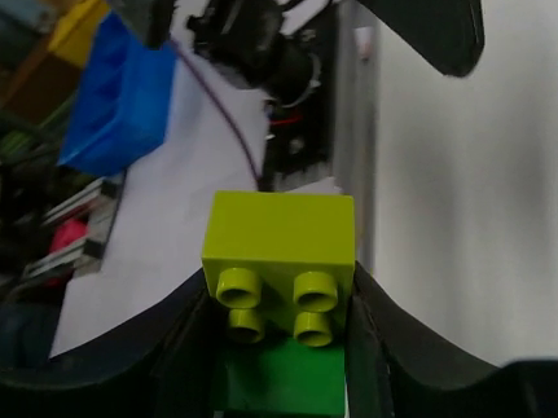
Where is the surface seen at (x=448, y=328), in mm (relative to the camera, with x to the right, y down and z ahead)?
(116, 81, 339)

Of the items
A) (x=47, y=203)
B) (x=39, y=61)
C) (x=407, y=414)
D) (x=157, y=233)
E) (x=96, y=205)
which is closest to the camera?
(x=407, y=414)

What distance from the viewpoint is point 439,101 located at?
1.378 ft

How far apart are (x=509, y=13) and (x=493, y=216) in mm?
176

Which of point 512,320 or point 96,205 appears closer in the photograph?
point 512,320

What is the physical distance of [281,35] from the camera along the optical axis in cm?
50.2

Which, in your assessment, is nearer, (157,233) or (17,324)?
(157,233)

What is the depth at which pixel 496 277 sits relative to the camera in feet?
1.071

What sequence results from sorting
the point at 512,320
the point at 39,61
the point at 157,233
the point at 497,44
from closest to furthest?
1. the point at 512,320
2. the point at 497,44
3. the point at 157,233
4. the point at 39,61

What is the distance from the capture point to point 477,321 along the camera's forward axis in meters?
0.326

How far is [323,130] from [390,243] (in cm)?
15.8

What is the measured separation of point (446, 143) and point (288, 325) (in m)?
0.321

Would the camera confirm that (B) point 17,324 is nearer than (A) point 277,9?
No

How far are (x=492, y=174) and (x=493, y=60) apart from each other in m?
0.101

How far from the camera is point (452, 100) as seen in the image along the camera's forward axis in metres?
0.410

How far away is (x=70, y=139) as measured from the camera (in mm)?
917

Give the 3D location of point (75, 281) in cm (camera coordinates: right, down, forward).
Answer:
(-34.6, 12.4, 88.3)

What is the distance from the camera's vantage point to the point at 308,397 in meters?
0.115

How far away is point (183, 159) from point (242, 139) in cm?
15.5

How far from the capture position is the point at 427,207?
0.389m

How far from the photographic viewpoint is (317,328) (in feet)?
0.362

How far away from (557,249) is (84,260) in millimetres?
733

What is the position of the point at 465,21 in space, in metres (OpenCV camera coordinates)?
(0.054, -0.054, 0.142)
